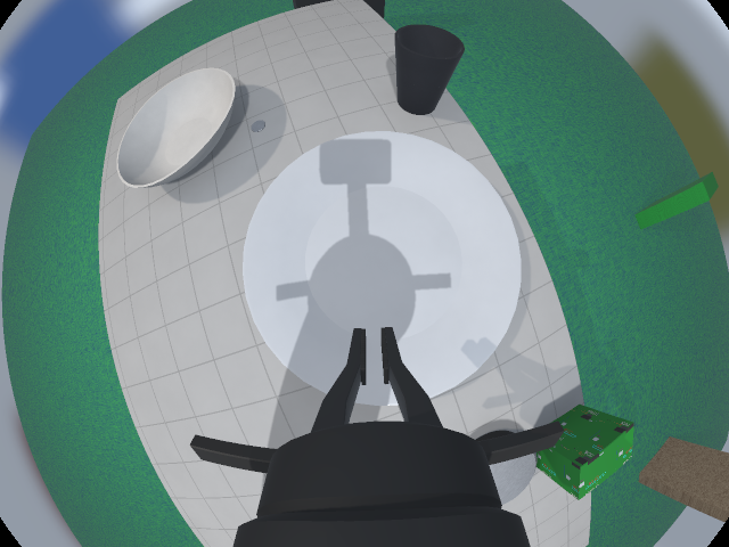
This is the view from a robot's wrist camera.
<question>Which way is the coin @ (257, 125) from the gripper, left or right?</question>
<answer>left</answer>
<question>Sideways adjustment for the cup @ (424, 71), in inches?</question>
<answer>right: 2.0</answer>
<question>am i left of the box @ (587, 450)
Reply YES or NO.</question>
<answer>YES.</answer>
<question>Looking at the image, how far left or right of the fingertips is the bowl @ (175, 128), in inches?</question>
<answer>left: 10.8</answer>
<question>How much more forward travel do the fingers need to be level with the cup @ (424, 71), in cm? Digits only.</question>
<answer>14.2</answer>
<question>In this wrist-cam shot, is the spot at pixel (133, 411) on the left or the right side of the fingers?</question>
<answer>left</answer>
